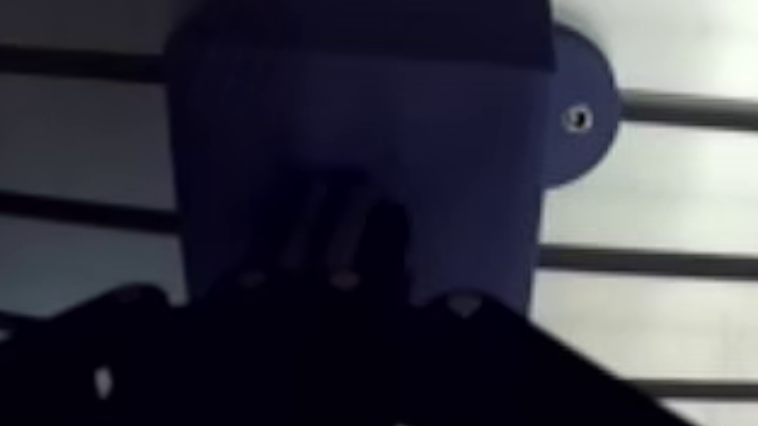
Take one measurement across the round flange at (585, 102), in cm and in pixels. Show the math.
True size ≈ 3.6 cm
Edge pixels: (581, 177), (589, 39)
Apparent size = sqrt((589 - 581)^2 + (177 - 39)^2) = 138 px
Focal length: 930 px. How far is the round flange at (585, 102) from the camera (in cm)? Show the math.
Depth = focal length * true size / apparent size = 930 * 3.6 / 138 = 24.3 cm
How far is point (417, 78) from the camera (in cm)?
17.2
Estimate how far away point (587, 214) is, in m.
0.262
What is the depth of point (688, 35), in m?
0.238
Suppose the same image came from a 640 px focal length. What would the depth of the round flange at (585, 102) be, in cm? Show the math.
Depth = focal length * true size / apparent size = 640 * 3.6 / 138 = 16.7 cm
